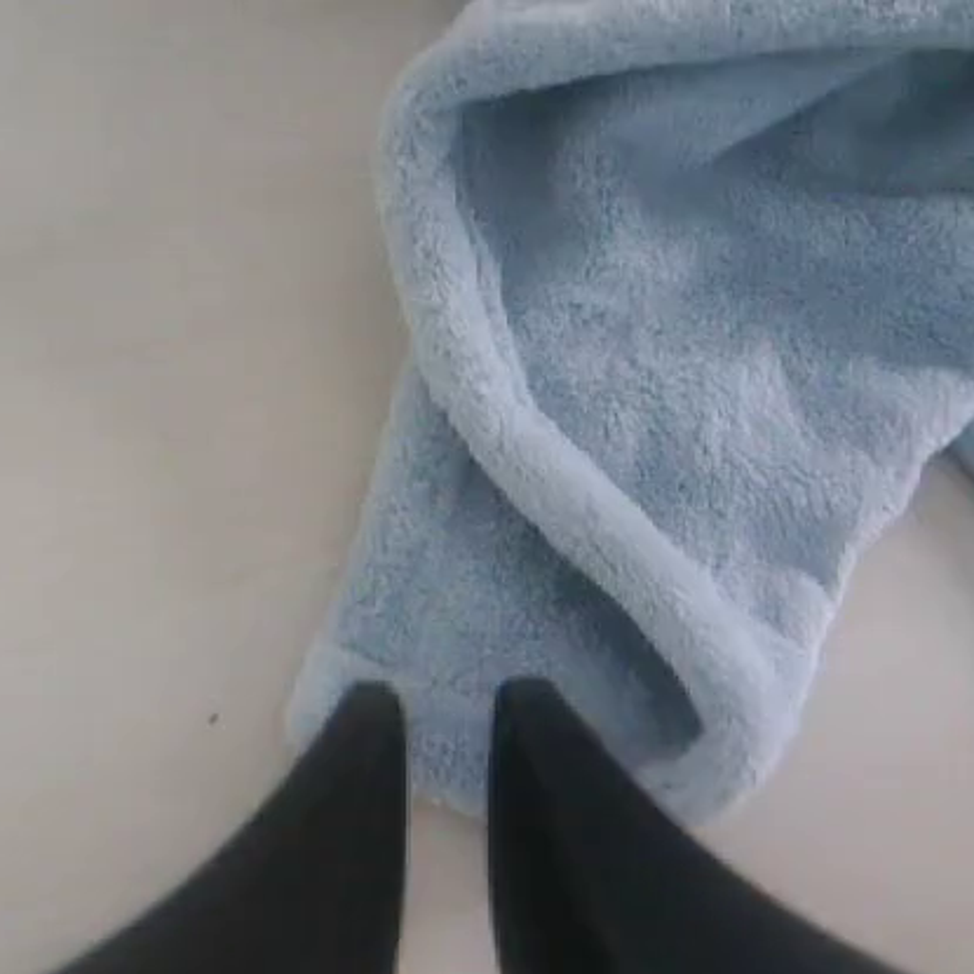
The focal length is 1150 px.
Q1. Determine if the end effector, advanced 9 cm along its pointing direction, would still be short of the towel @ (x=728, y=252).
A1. Yep

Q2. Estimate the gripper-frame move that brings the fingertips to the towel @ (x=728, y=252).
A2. Right: 6.5 cm, up: 3.3 cm, forward: 17.7 cm

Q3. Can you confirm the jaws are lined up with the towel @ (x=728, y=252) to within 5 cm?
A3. Nope

